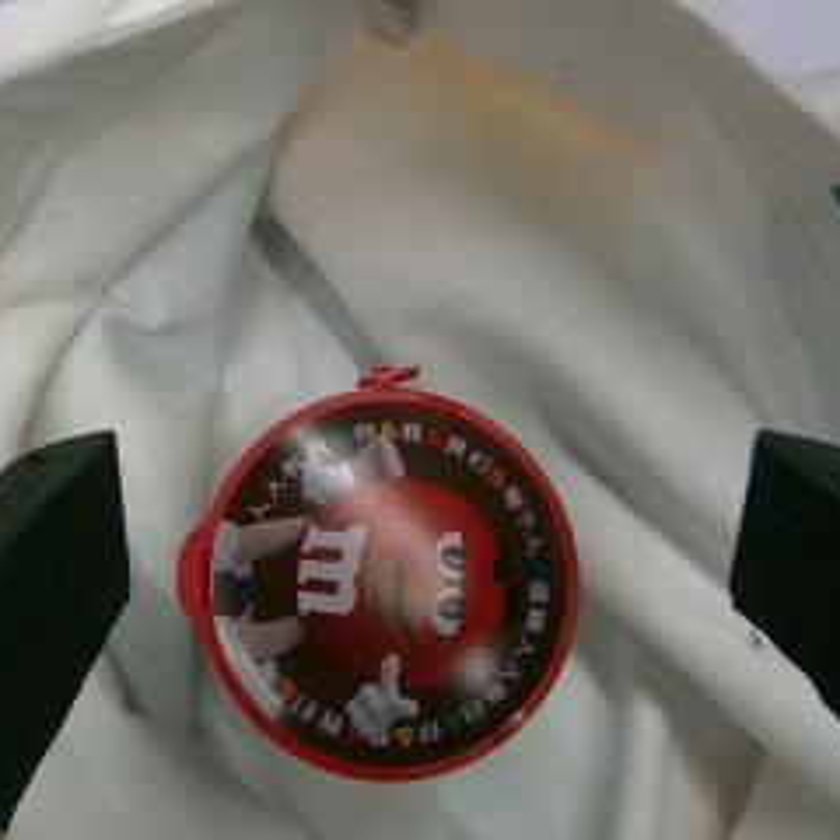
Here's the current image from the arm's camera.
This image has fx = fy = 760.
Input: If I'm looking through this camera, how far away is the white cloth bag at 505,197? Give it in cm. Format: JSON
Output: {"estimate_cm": 17.1}
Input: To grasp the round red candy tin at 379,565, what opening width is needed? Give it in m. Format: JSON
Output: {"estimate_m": 0.063}
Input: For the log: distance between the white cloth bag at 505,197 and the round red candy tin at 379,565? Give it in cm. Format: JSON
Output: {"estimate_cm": 9.2}
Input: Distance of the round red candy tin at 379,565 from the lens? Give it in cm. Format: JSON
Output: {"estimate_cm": 12.3}
